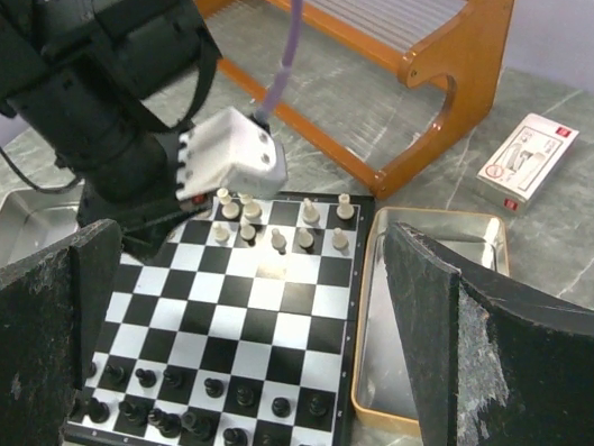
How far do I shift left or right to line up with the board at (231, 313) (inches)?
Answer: My estimate is 1.2 inches left.
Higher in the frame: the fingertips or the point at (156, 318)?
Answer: In the frame, the fingertips appear higher than the point at (156, 318).
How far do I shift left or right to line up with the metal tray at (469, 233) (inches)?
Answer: My estimate is 7.9 inches right.
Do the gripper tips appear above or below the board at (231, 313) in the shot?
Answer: In the shot, the gripper tips are above the board at (231, 313).
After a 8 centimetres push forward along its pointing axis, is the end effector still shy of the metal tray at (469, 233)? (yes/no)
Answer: Yes
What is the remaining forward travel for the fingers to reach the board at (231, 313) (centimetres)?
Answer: The board at (231, 313) is 11.9 centimetres ahead.
